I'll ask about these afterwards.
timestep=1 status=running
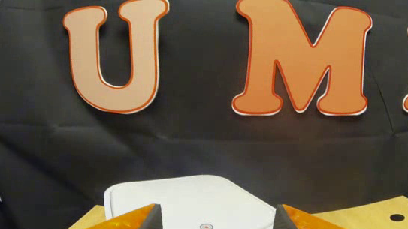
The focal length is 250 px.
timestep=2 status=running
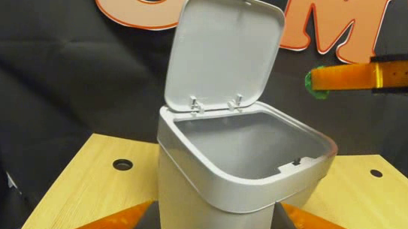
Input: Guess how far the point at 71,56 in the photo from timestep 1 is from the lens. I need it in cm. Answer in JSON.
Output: {"answer_cm": 61.2}
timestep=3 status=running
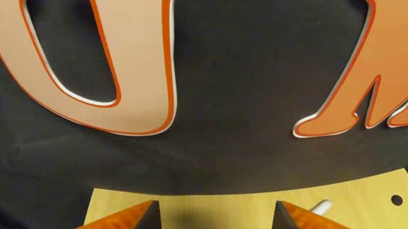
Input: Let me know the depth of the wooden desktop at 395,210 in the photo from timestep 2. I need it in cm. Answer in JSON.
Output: {"answer_cm": 52.3}
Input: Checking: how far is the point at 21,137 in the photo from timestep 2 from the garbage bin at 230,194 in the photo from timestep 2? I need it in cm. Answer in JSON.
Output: {"answer_cm": 81.2}
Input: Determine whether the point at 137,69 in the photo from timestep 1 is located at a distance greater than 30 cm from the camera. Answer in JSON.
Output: {"answer": true}
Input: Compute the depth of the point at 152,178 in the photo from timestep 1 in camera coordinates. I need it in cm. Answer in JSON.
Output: {"answer_cm": 72.1}
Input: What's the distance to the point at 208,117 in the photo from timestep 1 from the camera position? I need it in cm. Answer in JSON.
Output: {"answer_cm": 63.1}
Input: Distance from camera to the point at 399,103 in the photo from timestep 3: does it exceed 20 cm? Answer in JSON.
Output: {"answer": true}
